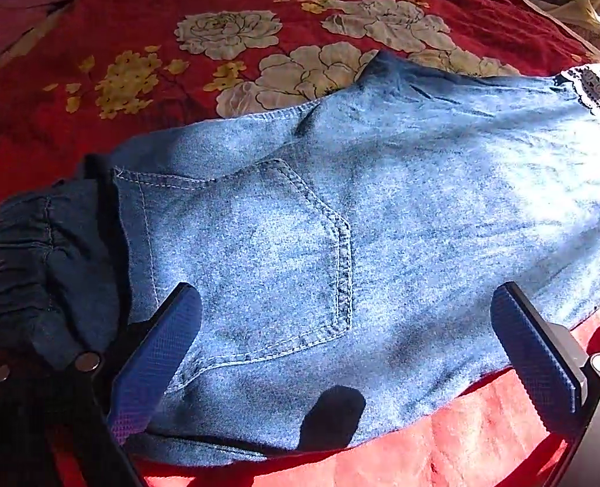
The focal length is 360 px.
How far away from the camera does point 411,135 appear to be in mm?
208

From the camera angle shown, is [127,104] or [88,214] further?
[127,104]

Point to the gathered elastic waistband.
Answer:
[35, 261]

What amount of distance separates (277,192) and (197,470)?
0.141m

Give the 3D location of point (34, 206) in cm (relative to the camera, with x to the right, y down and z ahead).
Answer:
(-12.0, -1.1, 12.9)

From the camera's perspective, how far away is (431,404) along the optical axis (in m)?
0.138

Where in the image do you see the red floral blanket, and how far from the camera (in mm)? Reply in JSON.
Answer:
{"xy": [240, 51], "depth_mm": 285}

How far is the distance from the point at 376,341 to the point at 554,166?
0.623 ft

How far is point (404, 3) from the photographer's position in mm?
376

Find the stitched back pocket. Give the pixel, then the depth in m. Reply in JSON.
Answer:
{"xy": [251, 261], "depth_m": 0.157}

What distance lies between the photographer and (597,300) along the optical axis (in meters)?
0.162

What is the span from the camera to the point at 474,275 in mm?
168

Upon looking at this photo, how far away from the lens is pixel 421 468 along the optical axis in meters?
0.141

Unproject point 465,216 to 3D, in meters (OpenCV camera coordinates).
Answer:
(0.090, -0.013, 0.182)

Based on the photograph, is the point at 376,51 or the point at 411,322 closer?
the point at 411,322

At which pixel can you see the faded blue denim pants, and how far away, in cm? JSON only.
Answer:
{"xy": [374, 214], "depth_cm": 18.3}

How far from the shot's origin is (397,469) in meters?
0.141

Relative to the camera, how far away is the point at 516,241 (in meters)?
0.174

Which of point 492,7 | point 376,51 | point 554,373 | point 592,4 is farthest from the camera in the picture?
point 592,4

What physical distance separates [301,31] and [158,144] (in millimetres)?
213

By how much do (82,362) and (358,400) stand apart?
0.330 ft
